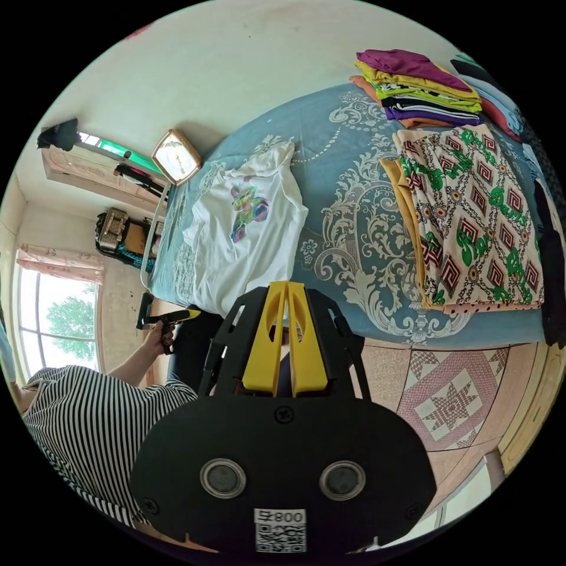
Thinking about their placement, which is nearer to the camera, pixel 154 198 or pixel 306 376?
pixel 306 376

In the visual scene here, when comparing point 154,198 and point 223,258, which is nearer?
point 223,258

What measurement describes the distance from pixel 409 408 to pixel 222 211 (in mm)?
1270

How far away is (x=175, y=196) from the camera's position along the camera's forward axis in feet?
3.320

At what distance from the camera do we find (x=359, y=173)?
31.8 cm

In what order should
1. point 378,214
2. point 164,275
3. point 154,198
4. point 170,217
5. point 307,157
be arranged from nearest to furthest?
point 378,214
point 307,157
point 164,275
point 170,217
point 154,198

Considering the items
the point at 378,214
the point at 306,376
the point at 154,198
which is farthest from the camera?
the point at 154,198

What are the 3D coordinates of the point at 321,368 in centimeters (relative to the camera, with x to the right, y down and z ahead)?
(1.5, 3.4, 6.5)

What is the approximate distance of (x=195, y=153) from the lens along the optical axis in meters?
0.769

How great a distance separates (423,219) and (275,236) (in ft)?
1.104

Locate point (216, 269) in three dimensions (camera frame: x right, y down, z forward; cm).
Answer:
(-23.8, -6.2, 54.2)

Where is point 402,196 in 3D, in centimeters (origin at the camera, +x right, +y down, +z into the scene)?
(23.3, -18.1, 24.8)

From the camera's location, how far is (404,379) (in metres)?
0.608

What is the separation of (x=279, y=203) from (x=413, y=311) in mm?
417

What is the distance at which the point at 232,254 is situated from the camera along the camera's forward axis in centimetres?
51.0

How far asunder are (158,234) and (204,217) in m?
2.108

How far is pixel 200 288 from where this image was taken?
0.577 meters

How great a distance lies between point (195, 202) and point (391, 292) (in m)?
0.964

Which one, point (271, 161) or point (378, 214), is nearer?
point (378, 214)

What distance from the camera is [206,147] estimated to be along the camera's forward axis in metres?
0.805

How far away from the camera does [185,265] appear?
0.697 m

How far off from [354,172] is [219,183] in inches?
24.13

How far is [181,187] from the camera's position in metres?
0.984
